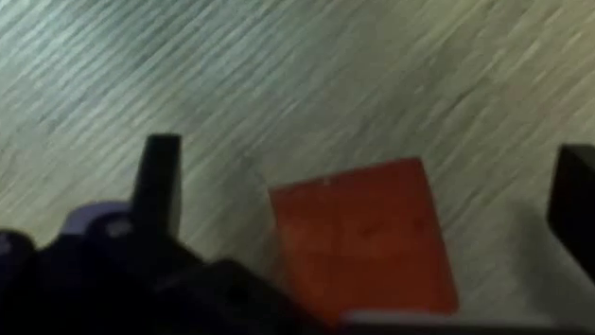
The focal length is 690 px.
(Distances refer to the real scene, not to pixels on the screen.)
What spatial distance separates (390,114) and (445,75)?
21mm

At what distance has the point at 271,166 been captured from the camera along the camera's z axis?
0.693ft

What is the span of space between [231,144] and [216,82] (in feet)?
0.064

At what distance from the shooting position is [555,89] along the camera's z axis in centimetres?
21.8

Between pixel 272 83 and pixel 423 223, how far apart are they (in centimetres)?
6.1

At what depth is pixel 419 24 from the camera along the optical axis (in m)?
0.216

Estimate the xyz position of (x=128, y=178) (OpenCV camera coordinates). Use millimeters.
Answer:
(-52, 3, 208)

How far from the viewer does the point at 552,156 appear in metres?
0.217

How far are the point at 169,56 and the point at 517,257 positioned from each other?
0.120 meters

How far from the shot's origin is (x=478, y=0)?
0.712 feet

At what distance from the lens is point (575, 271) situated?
21.7 cm

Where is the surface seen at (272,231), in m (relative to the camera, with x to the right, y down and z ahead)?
(-0.008, 0.019, 0.210)

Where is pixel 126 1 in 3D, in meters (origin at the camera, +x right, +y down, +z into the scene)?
(-0.054, -0.052, 0.210)

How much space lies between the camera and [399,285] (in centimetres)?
18.6

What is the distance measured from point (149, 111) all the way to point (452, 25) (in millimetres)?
97

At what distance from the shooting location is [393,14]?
0.215m

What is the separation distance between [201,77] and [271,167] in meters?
0.035

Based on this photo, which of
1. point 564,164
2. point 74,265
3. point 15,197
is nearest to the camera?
point 74,265

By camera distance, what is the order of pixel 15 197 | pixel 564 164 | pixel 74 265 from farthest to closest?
1. pixel 15 197
2. pixel 564 164
3. pixel 74 265

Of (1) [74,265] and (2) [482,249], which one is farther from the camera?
(2) [482,249]

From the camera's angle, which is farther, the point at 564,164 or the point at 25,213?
the point at 25,213

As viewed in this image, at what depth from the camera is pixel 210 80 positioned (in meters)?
0.211

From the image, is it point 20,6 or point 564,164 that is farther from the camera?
point 20,6
